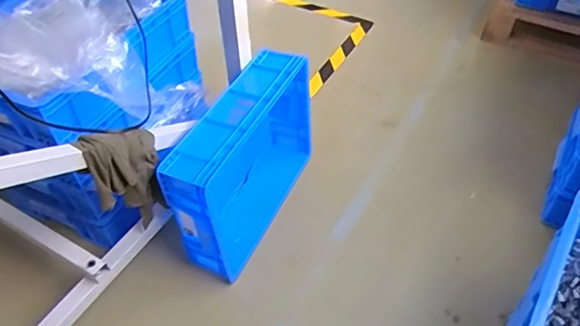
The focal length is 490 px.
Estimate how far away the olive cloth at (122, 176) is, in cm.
83.0
